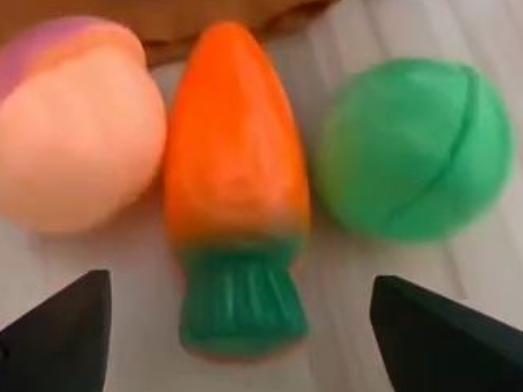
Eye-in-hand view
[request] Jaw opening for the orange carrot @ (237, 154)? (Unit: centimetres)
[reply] 3.6 cm
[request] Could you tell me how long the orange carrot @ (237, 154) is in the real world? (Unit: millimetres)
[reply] 90 mm
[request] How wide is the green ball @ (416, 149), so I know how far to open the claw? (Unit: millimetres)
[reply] 47 mm
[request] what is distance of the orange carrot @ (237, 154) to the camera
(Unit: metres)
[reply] 0.126 m
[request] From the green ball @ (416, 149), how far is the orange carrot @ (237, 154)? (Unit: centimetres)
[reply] 4.2 cm
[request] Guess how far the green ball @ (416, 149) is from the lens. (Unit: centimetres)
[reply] 12.3 cm
